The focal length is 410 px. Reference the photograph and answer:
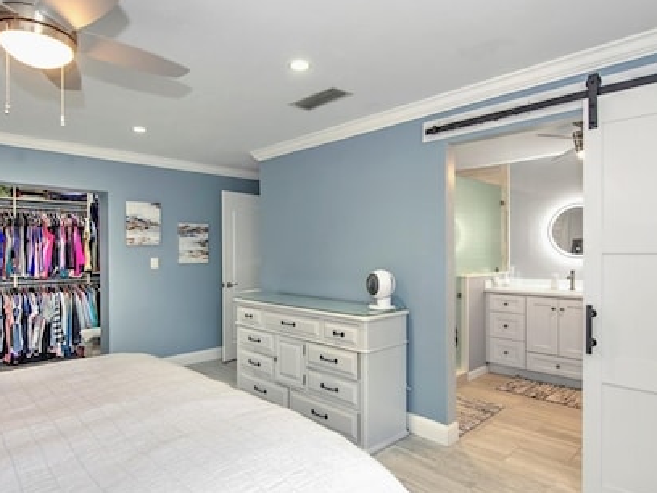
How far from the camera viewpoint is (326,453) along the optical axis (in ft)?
4.09

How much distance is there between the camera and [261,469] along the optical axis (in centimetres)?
113

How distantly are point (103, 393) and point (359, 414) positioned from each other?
5.40ft

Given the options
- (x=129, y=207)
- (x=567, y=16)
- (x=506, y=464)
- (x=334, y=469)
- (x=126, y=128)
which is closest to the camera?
(x=334, y=469)

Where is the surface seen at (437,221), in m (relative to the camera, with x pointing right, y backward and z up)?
(0.77, -2.95, 0.18)

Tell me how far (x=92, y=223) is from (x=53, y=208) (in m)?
0.54

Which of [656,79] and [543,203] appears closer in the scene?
[656,79]

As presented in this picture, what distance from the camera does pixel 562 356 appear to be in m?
4.15

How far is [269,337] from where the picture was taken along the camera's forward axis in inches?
132

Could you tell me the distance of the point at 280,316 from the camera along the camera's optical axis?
328 centimetres

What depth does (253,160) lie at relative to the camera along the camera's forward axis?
15.7ft

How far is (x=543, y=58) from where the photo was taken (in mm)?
2278

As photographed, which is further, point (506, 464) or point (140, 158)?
point (140, 158)

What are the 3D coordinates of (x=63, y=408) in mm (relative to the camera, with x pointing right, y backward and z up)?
(-1053, -1586, -644)

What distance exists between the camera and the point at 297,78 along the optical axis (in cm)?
249

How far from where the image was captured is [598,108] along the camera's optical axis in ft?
7.18

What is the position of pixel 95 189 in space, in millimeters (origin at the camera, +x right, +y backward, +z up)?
(-2422, -4185, 589)

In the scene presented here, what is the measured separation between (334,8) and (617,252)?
1829mm

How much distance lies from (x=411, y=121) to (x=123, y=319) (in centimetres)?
355

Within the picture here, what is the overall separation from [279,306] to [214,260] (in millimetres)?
2183

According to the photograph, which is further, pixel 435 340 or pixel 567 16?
pixel 435 340

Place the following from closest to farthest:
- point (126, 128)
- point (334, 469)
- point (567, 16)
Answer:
point (334, 469)
point (567, 16)
point (126, 128)

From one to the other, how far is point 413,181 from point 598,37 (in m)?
1.34
